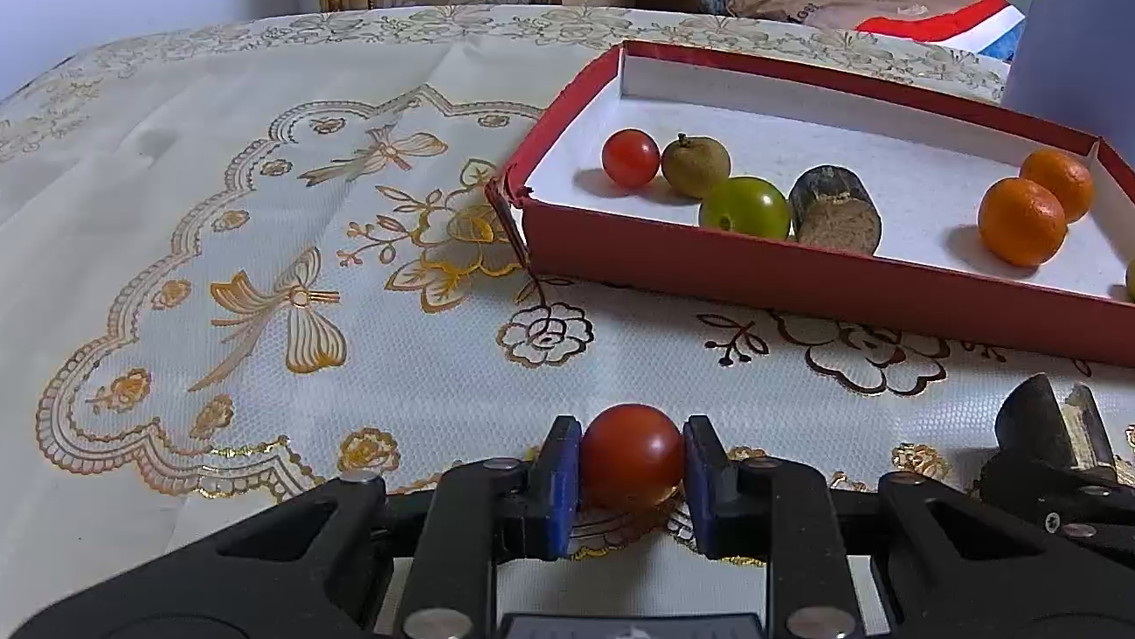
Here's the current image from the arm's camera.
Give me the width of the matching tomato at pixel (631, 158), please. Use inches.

1 in

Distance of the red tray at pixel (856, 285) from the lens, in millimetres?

216 mm

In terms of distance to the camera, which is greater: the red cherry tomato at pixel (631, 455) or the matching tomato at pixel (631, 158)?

the matching tomato

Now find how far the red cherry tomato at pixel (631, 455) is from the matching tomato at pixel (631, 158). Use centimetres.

17 cm

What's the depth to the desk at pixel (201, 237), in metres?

0.25 m

